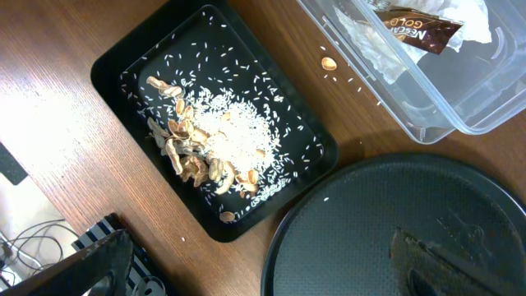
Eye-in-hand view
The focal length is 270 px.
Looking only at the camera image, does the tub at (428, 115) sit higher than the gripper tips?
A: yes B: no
A: yes
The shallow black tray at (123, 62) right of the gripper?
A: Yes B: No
B: No
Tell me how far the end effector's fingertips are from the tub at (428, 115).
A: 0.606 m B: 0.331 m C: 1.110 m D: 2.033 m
B: 0.331 m
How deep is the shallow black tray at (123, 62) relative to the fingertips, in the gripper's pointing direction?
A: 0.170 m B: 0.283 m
B: 0.283 m
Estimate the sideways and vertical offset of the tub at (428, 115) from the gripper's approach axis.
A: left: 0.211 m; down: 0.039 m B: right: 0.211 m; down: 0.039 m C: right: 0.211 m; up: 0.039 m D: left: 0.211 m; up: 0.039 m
B: right: 0.211 m; down: 0.039 m
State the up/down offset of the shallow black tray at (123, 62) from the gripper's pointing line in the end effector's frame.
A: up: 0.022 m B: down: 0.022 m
A: up: 0.022 m
